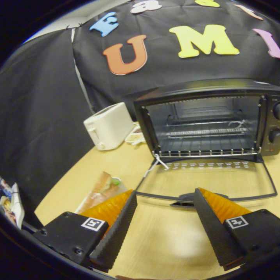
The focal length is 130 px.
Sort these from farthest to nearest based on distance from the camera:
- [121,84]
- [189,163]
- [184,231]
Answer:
[121,84]
[189,163]
[184,231]

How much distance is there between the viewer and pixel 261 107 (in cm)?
14.1

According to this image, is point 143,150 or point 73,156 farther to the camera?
point 73,156

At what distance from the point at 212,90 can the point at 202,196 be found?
7.32 inches

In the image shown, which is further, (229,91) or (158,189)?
(158,189)

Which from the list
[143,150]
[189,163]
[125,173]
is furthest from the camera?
[143,150]

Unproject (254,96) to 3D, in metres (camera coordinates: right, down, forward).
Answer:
(0.193, -0.092, 0.138)

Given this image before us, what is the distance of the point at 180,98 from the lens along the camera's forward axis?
0.207 m

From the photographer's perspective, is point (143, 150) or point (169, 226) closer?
point (169, 226)

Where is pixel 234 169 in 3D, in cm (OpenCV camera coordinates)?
(20.4, 7.7, 21.3)

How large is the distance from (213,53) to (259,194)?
2.416 ft

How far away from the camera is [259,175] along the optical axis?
16.3cm

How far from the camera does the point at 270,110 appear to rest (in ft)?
0.422

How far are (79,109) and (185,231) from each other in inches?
38.32

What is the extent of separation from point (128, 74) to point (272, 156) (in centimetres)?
82.6

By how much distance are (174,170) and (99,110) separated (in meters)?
0.796

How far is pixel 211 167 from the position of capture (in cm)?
25.1

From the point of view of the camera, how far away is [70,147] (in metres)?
0.764

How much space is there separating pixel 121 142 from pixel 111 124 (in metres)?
0.098

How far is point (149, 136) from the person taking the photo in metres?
0.296

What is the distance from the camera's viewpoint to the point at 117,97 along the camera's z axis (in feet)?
2.563

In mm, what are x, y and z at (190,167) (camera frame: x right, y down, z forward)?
(119, 76, 281)

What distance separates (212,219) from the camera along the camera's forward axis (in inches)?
2.64
